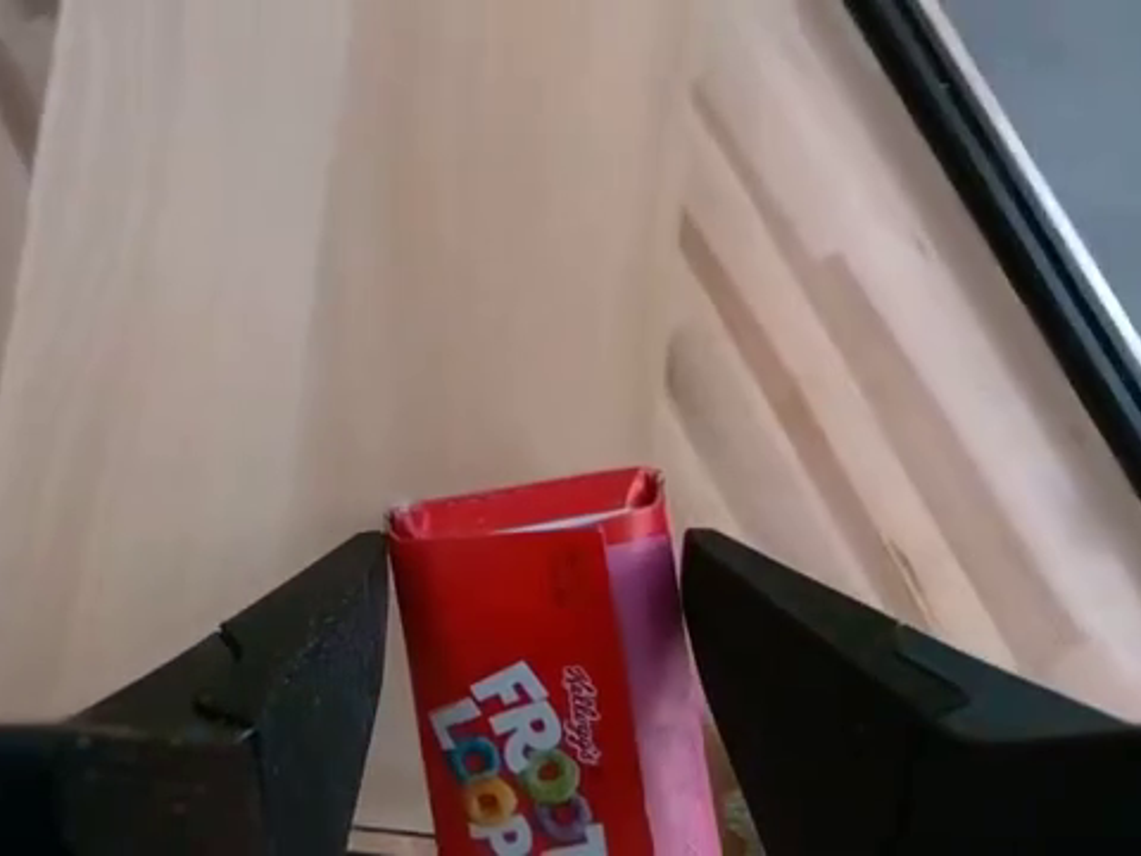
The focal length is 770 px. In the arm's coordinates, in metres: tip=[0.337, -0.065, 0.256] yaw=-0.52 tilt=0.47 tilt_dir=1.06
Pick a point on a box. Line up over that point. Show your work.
Box: at (540, 631)
Going straight down, the gripper lands at: (544, 560)
Error right in the image ≈ -0.001 m
Error up in the image ≈ -0.009 m
Image right, in the arm's axes = (cos(yaw), sin(yaw)) = (cos(-0.52), sin(-0.52)) = (0.868, -0.497)
Image up, in the arm's axes = (-sin(yaw), cos(yaw)) = (0.497, 0.868)
Move = error right · image right + error up · image up = -0.001 · (0.868, -0.497) + (-0.009) · (0.497, 0.868) = (-0.005, -0.007) m
Target = tip + move = (0.337, -0.065) + (-0.005, -0.007) = (0.332, -0.072) m
Distance to move = √((-0.005)² + (-0.007)²) = 0.009 m
Lined up before moving (within 0.02 m)? 0.009 < 0.02, so yes
